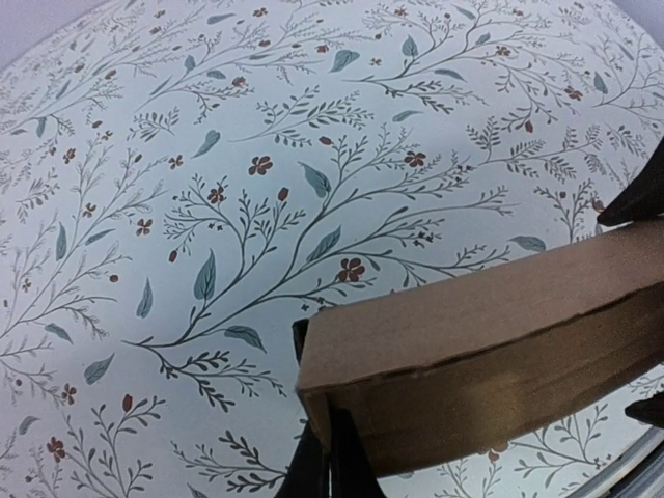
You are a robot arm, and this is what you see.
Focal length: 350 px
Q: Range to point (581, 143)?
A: ~22.6 centimetres
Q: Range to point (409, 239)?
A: ~20.8 centimetres
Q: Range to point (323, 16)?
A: ~29.6 centimetres
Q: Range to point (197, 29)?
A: ~30.8 centimetres
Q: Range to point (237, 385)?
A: ~18.4 centimetres
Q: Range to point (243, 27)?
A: ~30.0 centimetres
